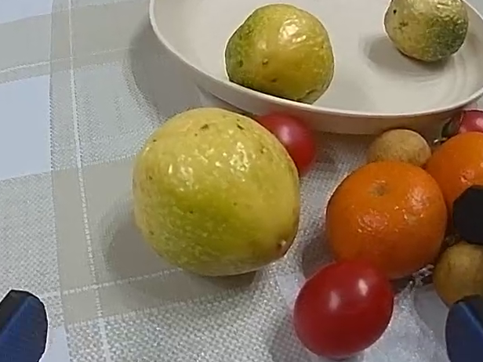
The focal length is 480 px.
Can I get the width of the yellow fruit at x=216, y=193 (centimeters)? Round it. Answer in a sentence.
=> I'd put it at 5 centimetres.
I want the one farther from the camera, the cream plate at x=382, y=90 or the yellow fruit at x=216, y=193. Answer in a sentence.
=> It would be the cream plate.
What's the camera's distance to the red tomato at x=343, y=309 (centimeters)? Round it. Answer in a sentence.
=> The red tomato at x=343, y=309 sits about 13 centimetres away.
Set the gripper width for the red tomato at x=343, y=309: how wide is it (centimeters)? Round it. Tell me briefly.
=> Close to 3 centimetres.
